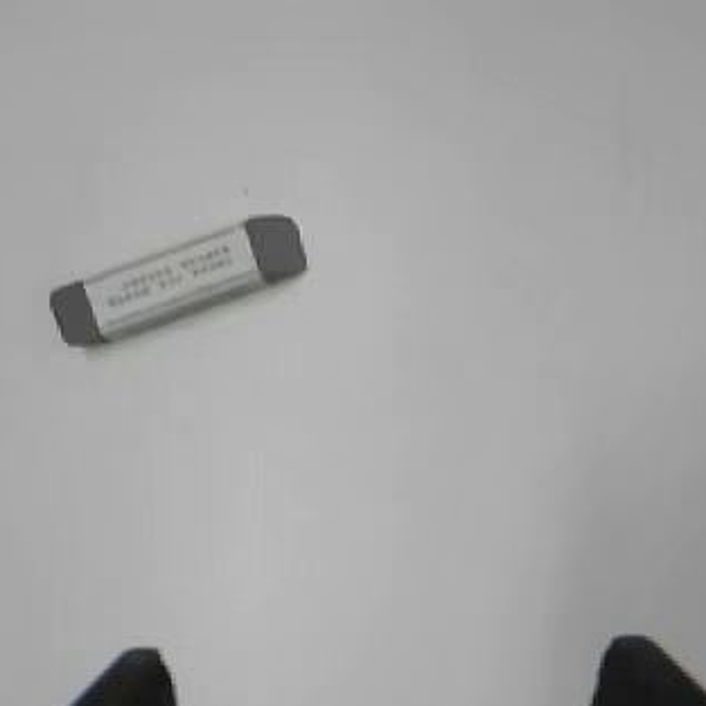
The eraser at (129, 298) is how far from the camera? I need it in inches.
In this image, the depth of the eraser at (129, 298) is roughly 10.8 in.

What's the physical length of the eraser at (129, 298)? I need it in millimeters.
The real-world length of the eraser at (129, 298) comes to approximately 63 mm.

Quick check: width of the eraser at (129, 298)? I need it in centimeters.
Measured across, the eraser at (129, 298) comes to 1.5 cm.

